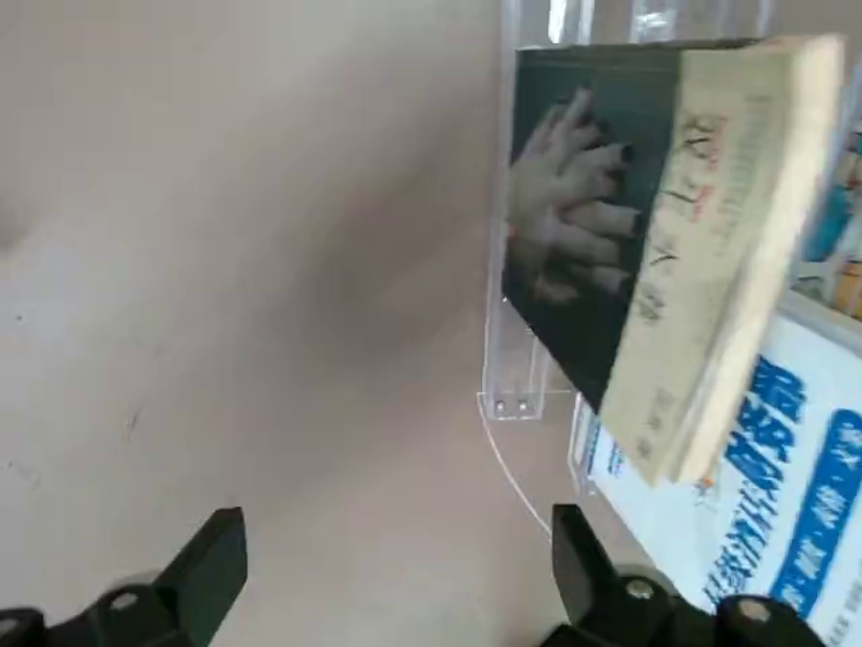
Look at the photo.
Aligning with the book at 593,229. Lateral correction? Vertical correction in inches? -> Right: 3.4 inches, up: 3.5 inches.
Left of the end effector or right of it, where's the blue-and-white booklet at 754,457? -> Right.
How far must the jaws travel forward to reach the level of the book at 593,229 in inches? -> About 4.4 inches.
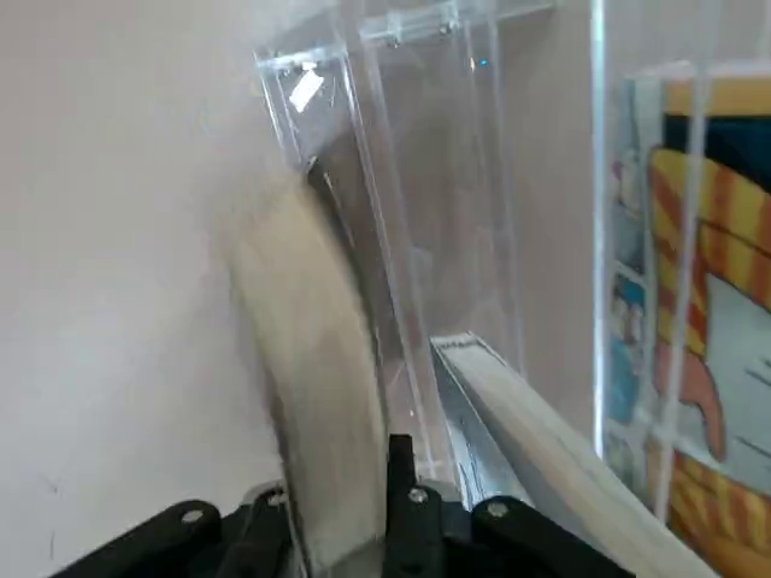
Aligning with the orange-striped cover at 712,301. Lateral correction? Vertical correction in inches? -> Right: 3.0 inches, up: 2.3 inches.
